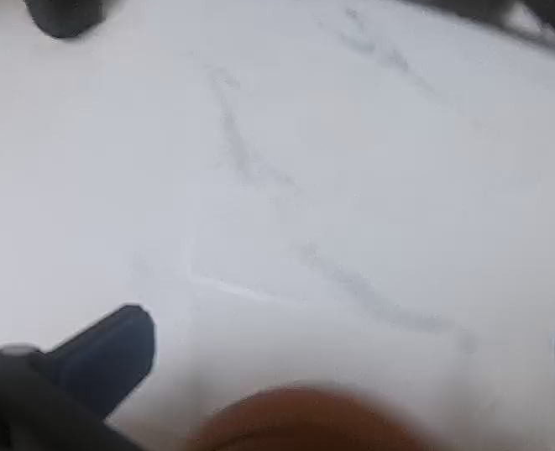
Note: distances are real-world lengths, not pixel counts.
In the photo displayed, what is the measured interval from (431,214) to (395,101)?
9.2 cm

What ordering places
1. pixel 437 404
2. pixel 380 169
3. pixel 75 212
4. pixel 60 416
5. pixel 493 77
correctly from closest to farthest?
1. pixel 60 416
2. pixel 437 404
3. pixel 75 212
4. pixel 380 169
5. pixel 493 77

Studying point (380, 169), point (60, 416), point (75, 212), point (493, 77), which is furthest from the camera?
point (493, 77)

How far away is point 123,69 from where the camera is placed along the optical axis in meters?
0.378

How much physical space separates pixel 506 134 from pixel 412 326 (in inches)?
6.62

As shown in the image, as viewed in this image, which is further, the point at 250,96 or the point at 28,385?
the point at 250,96

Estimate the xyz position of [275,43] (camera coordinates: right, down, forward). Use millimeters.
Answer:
(-2, -124, 413)

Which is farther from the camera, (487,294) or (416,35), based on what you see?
(416,35)

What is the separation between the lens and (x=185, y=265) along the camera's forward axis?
0.306 meters

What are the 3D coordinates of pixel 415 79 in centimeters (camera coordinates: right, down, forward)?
(9.4, -10.0, 41.4)

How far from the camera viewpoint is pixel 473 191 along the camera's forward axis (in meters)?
0.362

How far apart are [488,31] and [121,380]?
44.0cm

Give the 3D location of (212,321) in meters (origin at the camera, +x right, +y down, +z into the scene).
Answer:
(-0.031, 0.045, 0.290)

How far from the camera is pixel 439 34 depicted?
0.451 meters

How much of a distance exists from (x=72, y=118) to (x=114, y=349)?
258 mm

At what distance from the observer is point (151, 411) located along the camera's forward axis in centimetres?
26.0

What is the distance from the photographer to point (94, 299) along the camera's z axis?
287mm

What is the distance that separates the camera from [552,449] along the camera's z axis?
27.0cm

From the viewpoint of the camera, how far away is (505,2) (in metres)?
0.500

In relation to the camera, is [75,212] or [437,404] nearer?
[437,404]

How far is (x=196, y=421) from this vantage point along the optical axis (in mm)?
261

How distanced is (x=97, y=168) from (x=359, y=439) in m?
0.212

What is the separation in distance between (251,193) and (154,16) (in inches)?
6.49
